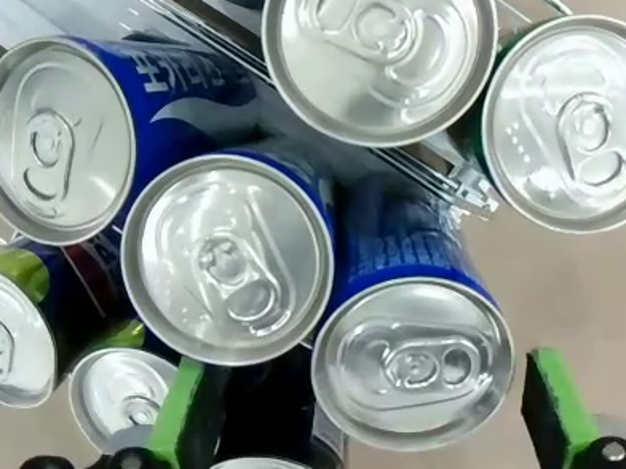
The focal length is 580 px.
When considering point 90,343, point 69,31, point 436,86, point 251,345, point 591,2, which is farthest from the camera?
point 69,31

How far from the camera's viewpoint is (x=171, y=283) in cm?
14.1

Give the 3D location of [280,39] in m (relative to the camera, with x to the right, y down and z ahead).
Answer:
(-0.008, -0.043, 0.123)

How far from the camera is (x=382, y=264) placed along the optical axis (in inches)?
5.80

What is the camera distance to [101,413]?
178 mm

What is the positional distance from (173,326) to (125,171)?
0.134 feet

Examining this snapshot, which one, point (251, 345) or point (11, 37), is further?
point (11, 37)

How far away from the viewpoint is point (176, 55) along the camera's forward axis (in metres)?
0.183

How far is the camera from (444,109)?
0.124m

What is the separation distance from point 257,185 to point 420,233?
0.063m

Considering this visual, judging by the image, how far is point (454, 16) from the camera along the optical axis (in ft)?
0.388

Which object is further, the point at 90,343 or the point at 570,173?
the point at 90,343

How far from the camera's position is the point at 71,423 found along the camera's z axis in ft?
1.108

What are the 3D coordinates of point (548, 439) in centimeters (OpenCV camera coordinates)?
(5.2, 4.7, 11.6)

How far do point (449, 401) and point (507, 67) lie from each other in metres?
0.086

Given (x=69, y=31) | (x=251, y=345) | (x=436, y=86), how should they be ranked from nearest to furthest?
(x=436, y=86) < (x=251, y=345) < (x=69, y=31)

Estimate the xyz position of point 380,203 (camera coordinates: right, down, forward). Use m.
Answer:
(0.025, -0.012, 0.214)

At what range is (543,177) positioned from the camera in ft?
0.412

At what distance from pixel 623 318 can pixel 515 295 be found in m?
0.068

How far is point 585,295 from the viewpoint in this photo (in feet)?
0.927

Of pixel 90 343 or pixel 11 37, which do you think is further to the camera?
pixel 11 37

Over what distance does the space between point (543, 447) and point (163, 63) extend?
0.478 feet

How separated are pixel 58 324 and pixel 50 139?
2.68 inches
